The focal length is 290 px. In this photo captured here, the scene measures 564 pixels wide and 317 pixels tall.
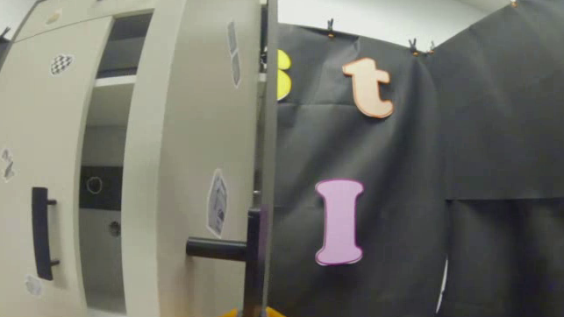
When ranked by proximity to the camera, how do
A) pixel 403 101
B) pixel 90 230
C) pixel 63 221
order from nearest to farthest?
1. pixel 63 221
2. pixel 90 230
3. pixel 403 101

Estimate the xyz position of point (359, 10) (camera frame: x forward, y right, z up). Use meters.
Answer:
(1.088, 0.368, 0.776)

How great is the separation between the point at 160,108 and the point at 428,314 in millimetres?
1168

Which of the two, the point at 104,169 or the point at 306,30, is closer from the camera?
the point at 104,169

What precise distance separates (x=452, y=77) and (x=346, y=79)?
1.423 ft

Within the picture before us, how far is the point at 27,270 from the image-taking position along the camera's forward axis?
0.263 meters

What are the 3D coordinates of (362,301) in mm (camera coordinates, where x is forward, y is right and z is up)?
(840, 303, -552)

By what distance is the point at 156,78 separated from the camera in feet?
0.367

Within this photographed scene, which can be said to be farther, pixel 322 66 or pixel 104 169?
pixel 322 66

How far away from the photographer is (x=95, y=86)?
0.336 meters

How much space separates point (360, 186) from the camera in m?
0.892

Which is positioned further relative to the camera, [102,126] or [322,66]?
[322,66]

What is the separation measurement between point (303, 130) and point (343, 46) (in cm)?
46.1

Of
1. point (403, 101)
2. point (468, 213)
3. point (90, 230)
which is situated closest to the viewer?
point (90, 230)

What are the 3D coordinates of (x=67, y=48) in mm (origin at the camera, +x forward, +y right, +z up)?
(336, -340, 233)

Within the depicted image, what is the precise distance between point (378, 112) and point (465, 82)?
383mm

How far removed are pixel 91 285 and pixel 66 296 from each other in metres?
0.351

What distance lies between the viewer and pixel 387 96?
3.219ft

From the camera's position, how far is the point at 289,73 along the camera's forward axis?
969 millimetres

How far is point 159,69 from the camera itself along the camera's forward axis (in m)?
0.113

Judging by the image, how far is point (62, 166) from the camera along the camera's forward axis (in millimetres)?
303

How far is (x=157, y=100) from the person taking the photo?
11.0 cm

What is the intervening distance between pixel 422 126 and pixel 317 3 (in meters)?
0.741
